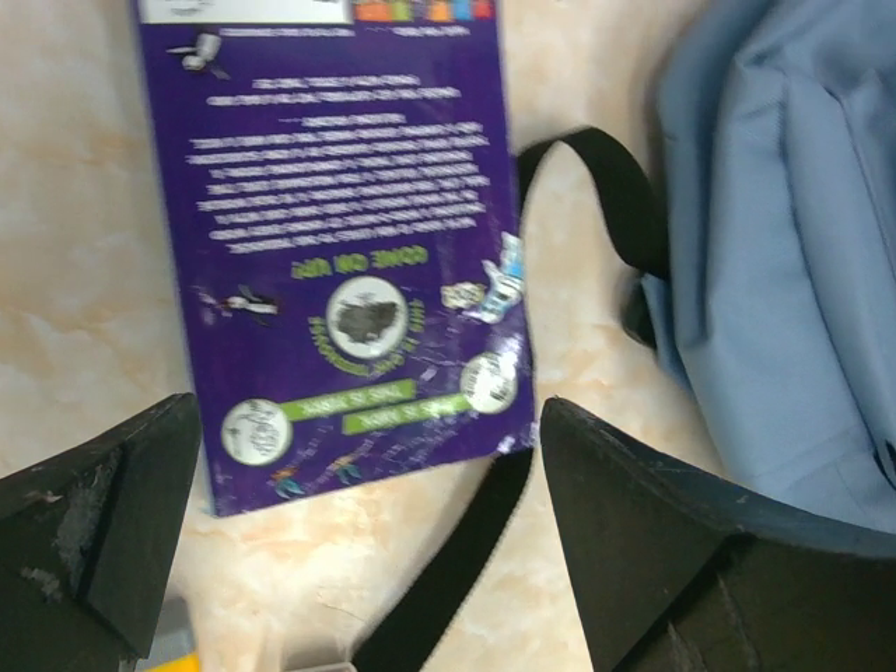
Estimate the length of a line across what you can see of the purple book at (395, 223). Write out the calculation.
True size ≈ 12.8 cm
Endpoints: (175, 259), (515, 205)
Size in pixels = √((515 - 175)² + (259 - 205)²) = 344 px
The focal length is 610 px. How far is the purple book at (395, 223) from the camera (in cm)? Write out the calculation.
Depth = focal length × true size / size in pixels = 610 × 12.8 / 344 = 22.7 cm
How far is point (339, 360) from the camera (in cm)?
21.8
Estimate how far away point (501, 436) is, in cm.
24.3
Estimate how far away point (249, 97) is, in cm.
20.0
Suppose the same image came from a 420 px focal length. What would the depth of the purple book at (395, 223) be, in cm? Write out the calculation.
Depth = focal length × true size / size in pixels = 420 × 12.8 / 344 = 15.6 cm
